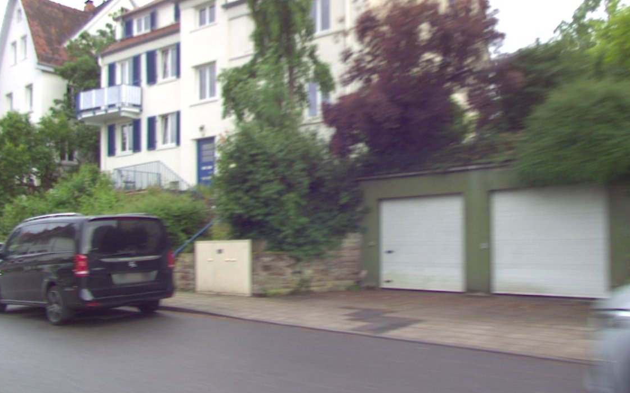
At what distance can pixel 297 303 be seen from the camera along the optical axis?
10681 mm

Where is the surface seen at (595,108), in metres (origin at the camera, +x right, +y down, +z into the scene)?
(5.30, -1.63, 10.35)

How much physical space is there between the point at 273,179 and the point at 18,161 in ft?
62.5

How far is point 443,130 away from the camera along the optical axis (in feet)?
45.0

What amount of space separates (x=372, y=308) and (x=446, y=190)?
4.37 m

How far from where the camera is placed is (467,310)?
8.92 metres

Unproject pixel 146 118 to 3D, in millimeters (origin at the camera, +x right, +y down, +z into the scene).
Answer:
(-7578, -3414, 26305)

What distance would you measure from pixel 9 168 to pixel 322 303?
874 inches

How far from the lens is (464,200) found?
40.5ft

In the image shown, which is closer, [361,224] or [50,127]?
[361,224]

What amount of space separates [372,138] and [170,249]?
7.14 meters

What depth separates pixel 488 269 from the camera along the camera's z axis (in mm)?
11861

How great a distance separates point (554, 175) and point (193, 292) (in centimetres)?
835

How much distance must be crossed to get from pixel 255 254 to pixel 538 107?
25.2 feet

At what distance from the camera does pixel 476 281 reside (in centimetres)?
1202

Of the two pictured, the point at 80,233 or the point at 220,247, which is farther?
the point at 220,247

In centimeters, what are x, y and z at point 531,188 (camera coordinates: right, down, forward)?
(453, -17, 1149)

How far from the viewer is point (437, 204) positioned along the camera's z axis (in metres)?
13.0

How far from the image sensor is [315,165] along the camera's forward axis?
15291 mm

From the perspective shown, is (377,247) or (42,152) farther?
(42,152)

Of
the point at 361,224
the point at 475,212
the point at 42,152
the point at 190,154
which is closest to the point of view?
the point at 475,212

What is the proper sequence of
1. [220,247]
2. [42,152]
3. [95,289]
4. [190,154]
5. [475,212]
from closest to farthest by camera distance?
[95,289], [475,212], [220,247], [190,154], [42,152]

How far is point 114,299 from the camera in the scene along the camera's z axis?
31.8 ft
